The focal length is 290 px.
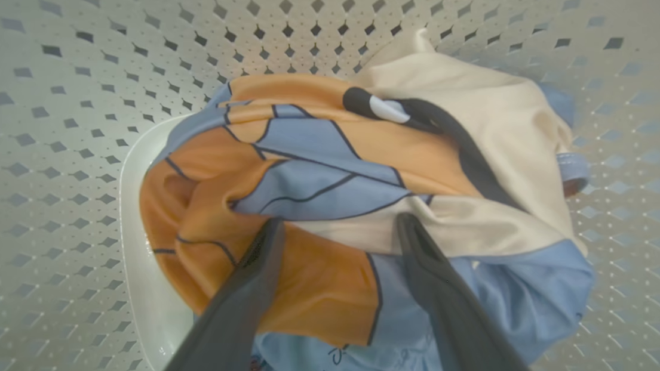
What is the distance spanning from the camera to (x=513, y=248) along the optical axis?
0.09m

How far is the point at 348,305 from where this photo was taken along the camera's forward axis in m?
0.09

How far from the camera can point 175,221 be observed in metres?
0.09

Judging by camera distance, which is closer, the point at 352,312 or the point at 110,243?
the point at 352,312

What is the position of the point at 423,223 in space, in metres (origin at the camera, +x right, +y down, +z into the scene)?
(0.029, 0.012, 0.093)

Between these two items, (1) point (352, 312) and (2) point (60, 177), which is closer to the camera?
(1) point (352, 312)

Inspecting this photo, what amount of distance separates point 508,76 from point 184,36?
0.414ft

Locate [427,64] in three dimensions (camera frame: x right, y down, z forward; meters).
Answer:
(0.040, -0.049, 0.119)

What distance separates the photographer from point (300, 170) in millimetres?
89

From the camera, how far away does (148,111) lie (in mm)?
142

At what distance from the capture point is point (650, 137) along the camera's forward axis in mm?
112

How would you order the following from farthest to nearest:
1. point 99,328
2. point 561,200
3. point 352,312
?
point 99,328 → point 561,200 → point 352,312

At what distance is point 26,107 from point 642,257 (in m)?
0.25

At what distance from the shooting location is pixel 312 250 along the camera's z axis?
0.309 ft

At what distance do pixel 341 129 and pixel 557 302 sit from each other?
0.09 meters

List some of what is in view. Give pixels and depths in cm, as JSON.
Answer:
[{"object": "basket", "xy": [74, 81], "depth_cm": 10.9}, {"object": "clothes", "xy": [336, 158], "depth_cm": 9.6}]

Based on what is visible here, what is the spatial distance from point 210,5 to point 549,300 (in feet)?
0.50

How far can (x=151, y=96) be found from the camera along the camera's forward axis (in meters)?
0.14
